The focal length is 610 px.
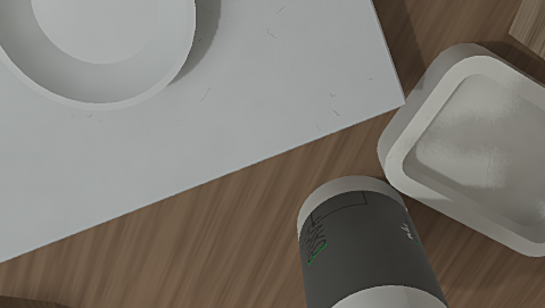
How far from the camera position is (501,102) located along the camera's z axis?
0.931 ft

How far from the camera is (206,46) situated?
24.4 centimetres

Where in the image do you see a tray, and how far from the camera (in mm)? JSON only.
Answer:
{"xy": [503, 151], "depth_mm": 295}

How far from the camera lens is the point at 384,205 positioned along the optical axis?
10.98 inches

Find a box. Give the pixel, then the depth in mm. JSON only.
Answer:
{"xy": [30, 156], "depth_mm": 263}

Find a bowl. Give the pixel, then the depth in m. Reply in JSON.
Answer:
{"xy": [85, 1], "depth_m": 0.231}

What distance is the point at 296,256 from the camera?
1.058ft

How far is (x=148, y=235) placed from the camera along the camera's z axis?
1.029ft

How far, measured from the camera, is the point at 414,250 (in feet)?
0.832

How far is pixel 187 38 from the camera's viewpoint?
22.6cm

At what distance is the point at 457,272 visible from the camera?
1.085 feet
